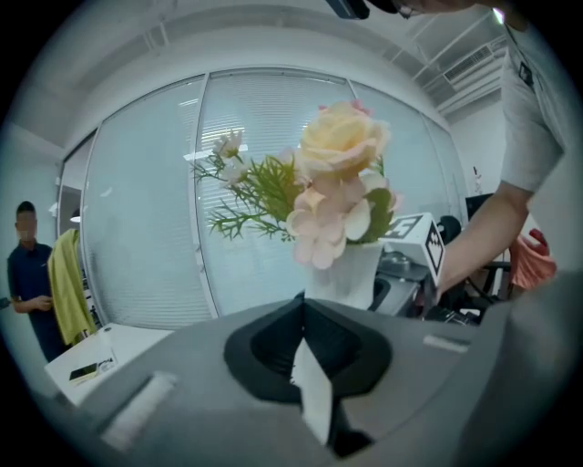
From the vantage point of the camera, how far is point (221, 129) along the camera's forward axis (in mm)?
594

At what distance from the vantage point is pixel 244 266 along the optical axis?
2.013ft

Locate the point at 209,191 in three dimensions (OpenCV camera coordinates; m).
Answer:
(-0.415, -0.187, 0.580)

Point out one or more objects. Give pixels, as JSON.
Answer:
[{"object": "thin white strip", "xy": [315, 401]}]

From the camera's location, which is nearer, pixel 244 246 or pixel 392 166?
pixel 244 246

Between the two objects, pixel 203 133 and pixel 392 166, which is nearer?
pixel 203 133

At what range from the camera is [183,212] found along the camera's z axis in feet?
1.779

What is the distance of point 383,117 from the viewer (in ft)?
2.880

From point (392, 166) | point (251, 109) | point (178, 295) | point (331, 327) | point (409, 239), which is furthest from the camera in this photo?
point (392, 166)

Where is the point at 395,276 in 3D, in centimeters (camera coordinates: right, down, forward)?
(10.9, 5.0, 12.6)

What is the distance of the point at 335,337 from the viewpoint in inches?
2.55

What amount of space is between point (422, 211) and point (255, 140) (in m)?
1.366

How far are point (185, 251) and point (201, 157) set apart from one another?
0.473m

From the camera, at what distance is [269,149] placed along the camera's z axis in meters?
0.656

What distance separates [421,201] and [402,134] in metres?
0.642

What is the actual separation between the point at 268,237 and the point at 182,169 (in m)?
0.566

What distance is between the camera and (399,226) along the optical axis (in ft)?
0.527

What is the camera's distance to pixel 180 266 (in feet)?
1.748
